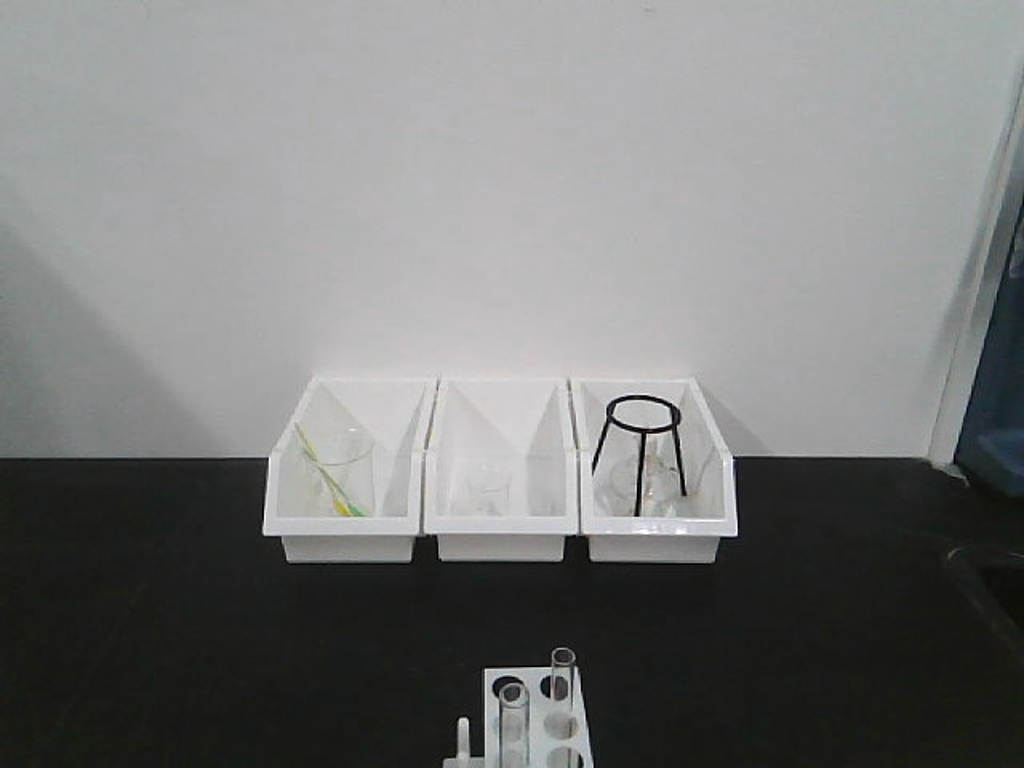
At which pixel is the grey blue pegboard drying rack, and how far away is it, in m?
(992, 448), 0.936 m
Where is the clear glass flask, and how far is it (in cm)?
(660, 469), 88.1 cm
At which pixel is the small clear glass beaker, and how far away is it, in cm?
(490, 485), 93.3 cm
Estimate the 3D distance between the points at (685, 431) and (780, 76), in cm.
40.3
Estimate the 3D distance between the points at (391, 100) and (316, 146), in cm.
9.7
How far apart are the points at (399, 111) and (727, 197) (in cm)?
37.2
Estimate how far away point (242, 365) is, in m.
0.964
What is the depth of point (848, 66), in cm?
82.5
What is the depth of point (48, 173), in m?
0.864
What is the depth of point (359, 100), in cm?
83.8
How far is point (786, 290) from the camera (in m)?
0.926
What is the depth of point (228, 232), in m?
0.899
